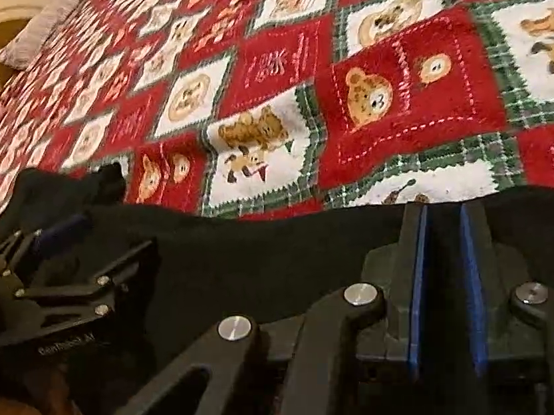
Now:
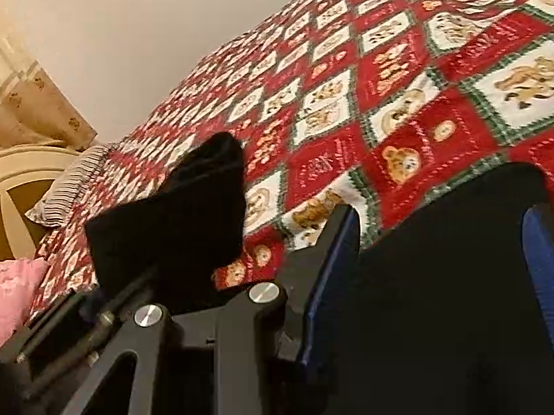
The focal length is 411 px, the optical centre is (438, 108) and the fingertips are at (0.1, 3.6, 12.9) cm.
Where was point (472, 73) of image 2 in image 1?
out of view
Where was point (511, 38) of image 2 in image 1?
out of view
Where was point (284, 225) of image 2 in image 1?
[208, 138]
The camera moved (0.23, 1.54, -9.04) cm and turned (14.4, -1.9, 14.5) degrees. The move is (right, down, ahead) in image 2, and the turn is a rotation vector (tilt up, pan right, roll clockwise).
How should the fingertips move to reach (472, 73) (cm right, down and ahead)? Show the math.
Match in image 1: out of view, so can't triangulate
Estimated depth ≈ 33.6 cm
Right of the camera = (x - centre x) · depth / focal length = (472 - 438) · 33.6 / 411 = 2.8 cm
Down from the camera = (y - centre y) · depth / focal length = (73 - 108) · 33.6 / 411 = -2.9 cm
From the fingertips = (right, down, depth) - fingertips = (2.8, -2.9, 33.6) - (0.1, 3.6, 12.9) = (2.7, -6.5, 20.7) cm
Is that point where the fingertips would close? no
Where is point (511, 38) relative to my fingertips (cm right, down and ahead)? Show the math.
Match in image 1: out of view, so can't triangulate
Estimated depth ≈ 35.0 cm
Right of the camera ≈ 6.3 cm
Down from the camera ≈ -6.1 cm
From the fingertips = (right, down, depth) - fingertips = (6.3, -6.1, 35.0) - (0.1, 3.6, 12.9) = (6.2, -9.7, 22.1) cm
Is that point where the fingertips would close? no
